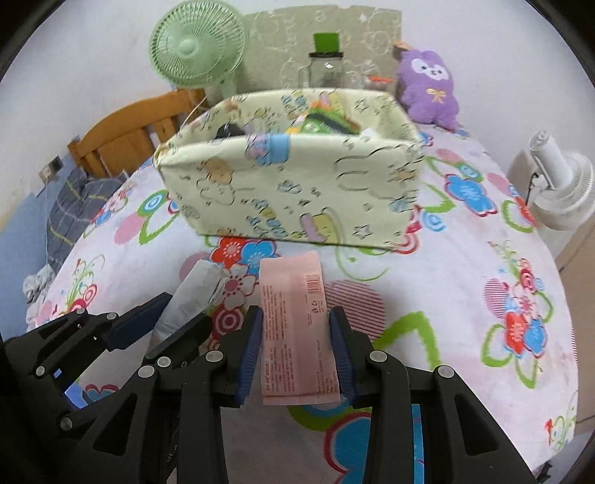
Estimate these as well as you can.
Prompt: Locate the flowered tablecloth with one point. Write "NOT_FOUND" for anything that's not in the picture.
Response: (465, 298)

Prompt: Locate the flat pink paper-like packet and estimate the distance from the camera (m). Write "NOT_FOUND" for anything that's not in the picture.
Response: (294, 328), 0.11 metres

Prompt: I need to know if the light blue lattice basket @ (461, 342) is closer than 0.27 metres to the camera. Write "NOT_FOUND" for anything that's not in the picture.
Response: NOT_FOUND

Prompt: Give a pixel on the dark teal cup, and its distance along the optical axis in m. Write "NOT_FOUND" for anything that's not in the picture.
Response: NOT_FOUND

